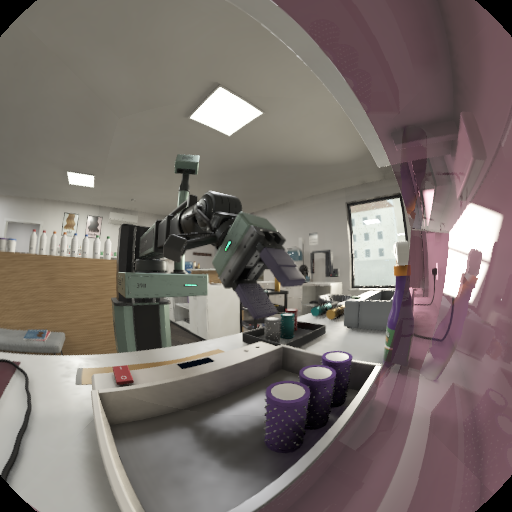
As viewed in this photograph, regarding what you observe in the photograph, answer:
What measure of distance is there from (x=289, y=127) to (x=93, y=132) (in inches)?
96.62

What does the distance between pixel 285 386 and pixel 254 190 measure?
409.3 cm

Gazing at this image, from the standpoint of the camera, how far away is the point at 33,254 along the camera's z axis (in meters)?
1.056

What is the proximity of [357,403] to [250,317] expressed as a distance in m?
4.715

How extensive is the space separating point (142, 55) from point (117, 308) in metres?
1.872

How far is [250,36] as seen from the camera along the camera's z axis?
0.858 m

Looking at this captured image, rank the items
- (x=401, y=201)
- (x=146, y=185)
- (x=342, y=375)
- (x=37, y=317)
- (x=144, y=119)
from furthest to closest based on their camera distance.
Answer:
(x=146, y=185) → (x=401, y=201) → (x=144, y=119) → (x=37, y=317) → (x=342, y=375)

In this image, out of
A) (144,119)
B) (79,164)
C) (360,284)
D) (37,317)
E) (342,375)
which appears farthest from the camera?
(360,284)

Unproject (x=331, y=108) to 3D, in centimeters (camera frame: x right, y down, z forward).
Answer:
(78.8, -153.9, 162.8)

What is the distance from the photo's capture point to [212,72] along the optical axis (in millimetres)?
1213

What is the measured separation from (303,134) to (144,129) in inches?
76.59

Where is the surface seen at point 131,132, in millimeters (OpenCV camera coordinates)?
(-1533, -1520, 1846)

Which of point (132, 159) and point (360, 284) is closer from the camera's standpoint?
point (132, 159)

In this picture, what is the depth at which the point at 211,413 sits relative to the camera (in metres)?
0.174

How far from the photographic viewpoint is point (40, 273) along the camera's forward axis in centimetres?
110.6

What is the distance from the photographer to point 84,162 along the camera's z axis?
2174 mm

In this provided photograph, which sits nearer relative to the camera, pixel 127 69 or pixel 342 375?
pixel 342 375

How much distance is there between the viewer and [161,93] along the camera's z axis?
1.362 meters

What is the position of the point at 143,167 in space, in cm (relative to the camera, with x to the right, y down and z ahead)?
(-183.1, -144.0, 274.0)

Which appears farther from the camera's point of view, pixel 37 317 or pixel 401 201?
pixel 401 201

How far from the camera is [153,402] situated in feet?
0.503

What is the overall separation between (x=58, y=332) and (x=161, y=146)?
252.2 cm

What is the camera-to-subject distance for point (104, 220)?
4205 millimetres
